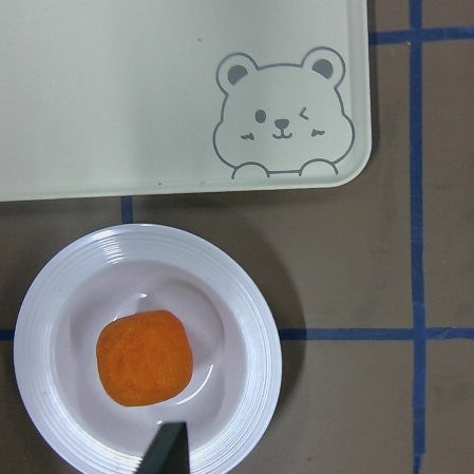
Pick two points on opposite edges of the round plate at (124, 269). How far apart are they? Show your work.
Physical size ≈ 22.0 cm
Edges: (15, 350), (279, 359)
Size in pixels = √((279 - 15)² + (359 - 350)²) = 264 px
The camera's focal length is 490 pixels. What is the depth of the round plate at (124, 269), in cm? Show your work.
Depth = focal length × physical size / size in pixels = 490 × 22.0 / 264 = 40.8 cm
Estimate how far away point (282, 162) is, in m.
0.399
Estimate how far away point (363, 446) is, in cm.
41.3
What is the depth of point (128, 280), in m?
0.403
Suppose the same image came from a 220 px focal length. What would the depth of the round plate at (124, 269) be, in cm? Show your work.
Depth = focal length × physical size / size in pixels = 220 × 22.0 / 264 = 18.3 cm
